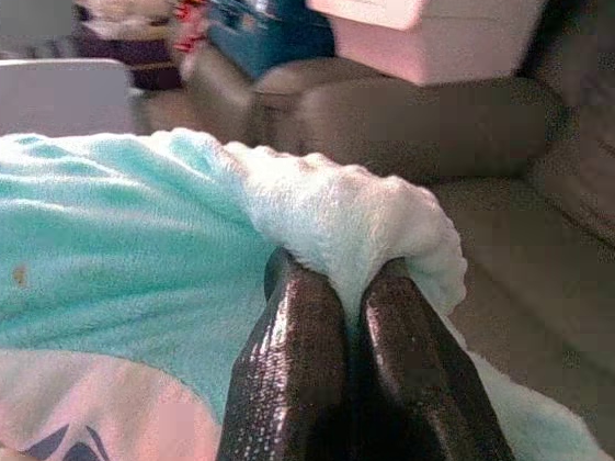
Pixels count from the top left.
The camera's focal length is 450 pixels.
What depth does the camera see pixel (514, 138) at, in cm? Digits only.
98.0
Which has the larger depth value, pixel (442, 279) or pixel (385, 265)?
pixel (442, 279)
From the camera's point of view, is pixel (42, 166) or pixel (364, 353) farther away?
pixel (42, 166)
I'd like the distance from the camera to pixel (277, 341). (Unit: cm) Digits only.
6.4
Camera distance of pixel (129, 279), in cm? Digits only.
10.4
From pixel (442, 279), how far is pixel (277, 341), in cm? Digits only.
5.6
